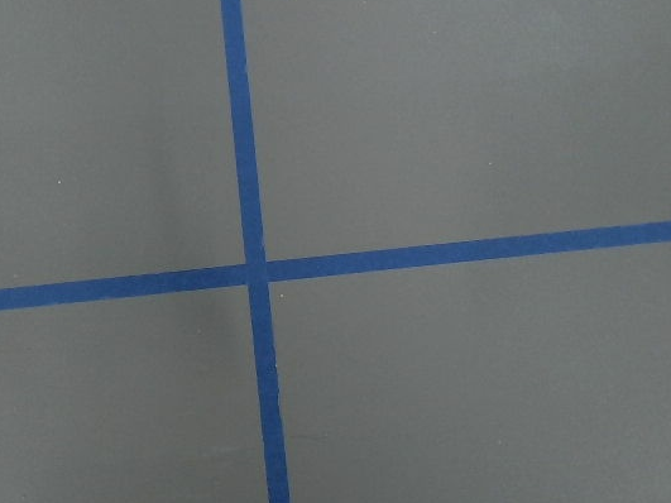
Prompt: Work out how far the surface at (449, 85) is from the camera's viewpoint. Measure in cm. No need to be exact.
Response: 30 centimetres, roughly.

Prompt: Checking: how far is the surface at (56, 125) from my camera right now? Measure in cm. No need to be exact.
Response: I'd estimate 29 centimetres.

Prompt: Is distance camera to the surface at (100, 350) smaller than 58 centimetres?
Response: Yes.

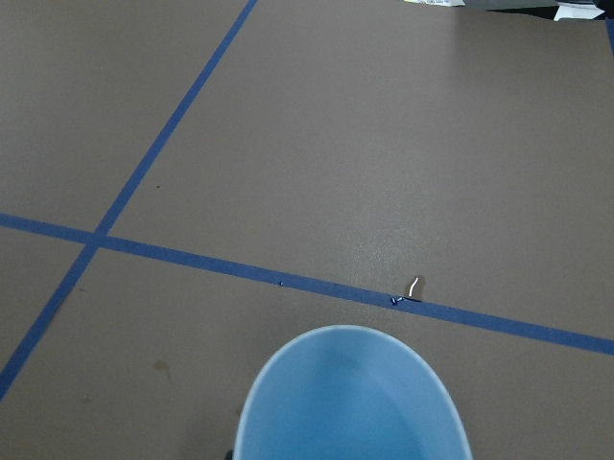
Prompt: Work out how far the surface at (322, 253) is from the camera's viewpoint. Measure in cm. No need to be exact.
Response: 31 centimetres, roughly.

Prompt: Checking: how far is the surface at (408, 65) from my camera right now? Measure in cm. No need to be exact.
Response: I'd estimate 44 centimetres.

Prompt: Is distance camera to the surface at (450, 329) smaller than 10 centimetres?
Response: No.

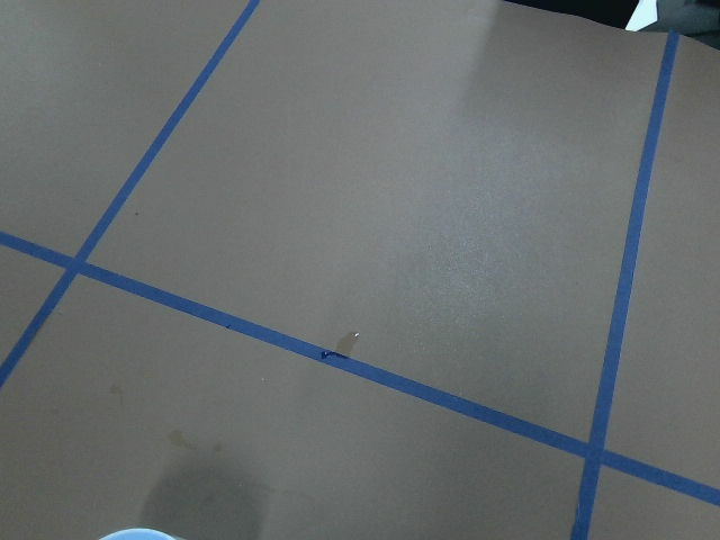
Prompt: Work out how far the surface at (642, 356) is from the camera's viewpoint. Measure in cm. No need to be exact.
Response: 37 centimetres, roughly.

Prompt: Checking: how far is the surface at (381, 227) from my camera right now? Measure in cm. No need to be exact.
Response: I'd estimate 41 centimetres.

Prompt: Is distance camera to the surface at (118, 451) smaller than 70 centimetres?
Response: Yes.

